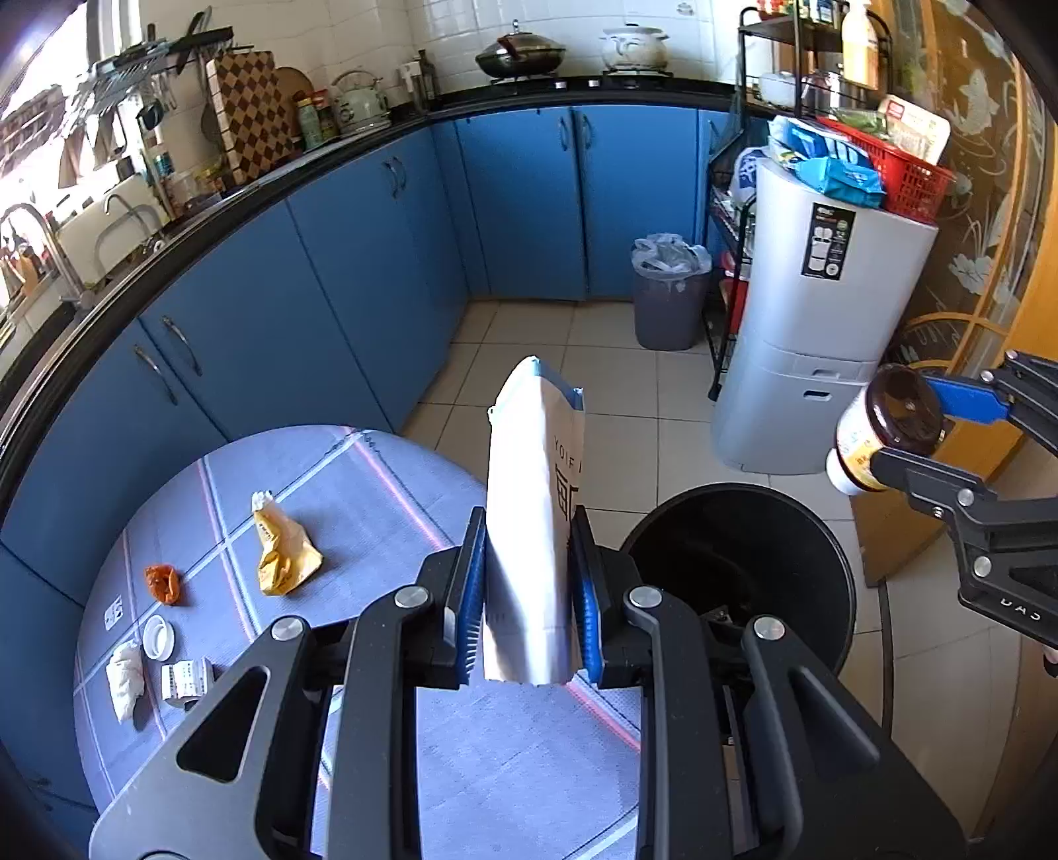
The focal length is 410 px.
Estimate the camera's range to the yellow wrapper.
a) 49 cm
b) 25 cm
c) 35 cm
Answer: b)
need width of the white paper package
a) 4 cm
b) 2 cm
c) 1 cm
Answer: b)
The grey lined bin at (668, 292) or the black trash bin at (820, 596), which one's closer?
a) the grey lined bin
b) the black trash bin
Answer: b)
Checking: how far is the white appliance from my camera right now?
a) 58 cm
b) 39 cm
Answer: a)
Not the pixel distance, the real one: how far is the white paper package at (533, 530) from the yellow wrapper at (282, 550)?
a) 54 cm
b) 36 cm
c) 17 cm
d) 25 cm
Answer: d)
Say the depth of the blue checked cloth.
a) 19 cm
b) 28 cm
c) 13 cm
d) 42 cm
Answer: b)
